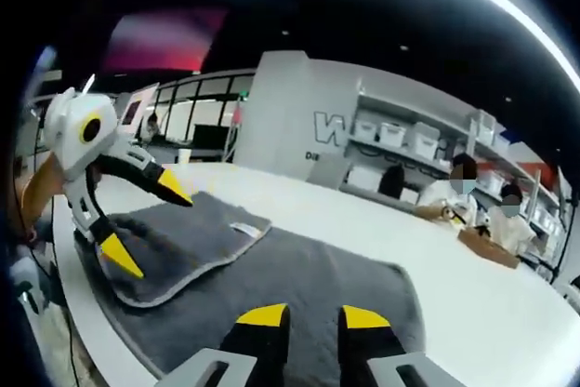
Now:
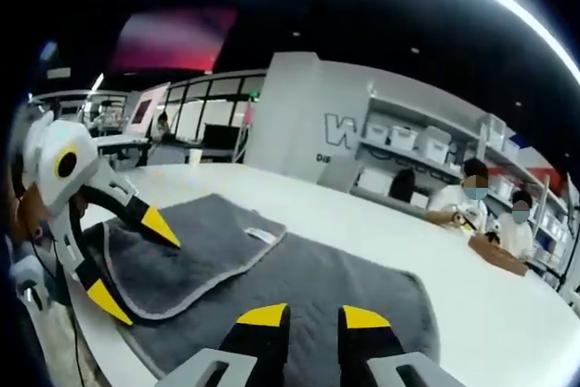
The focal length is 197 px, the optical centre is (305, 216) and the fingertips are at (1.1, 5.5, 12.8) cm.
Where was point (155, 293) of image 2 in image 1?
[142, 282]
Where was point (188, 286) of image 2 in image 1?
[174, 276]
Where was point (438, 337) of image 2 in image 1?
[422, 326]
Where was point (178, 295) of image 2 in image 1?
[165, 284]
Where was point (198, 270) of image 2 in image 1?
[184, 261]
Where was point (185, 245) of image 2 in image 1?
[172, 238]
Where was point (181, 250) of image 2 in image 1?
[168, 243]
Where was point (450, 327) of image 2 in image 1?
[437, 319]
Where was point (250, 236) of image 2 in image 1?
[235, 230]
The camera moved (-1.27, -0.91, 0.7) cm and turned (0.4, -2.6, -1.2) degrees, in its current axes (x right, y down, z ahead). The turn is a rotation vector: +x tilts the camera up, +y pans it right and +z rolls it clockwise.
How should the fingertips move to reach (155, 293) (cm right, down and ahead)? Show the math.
In image 1: (142, 282)
Lens distortion: too large to triangulate
Depth ≈ 14.6 cm
Right of the camera ≈ -15.2 cm
Down from the camera ≈ 7.8 cm
From the fingertips = (right, down, depth) - fingertips = (-15.2, 7.8, 14.6) - (1.1, 5.5, 12.8) = (-16.3, 2.3, 1.8) cm
If I closed now, would that point be between the fingertips? no
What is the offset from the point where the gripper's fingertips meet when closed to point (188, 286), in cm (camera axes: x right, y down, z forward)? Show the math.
In image 1: (174, 276)
Lens distortion: too large to triangulate
Depth ≈ 16.9 cm
Right of the camera ≈ -12.1 cm
Down from the camera ≈ 7.3 cm
From the fingertips = (right, down, depth) - fingertips = (-12.1, 7.3, 16.9) - (1.1, 5.5, 12.8) = (-13.2, 1.8, 4.1) cm
If I closed now, would that point be between the fingertips? no
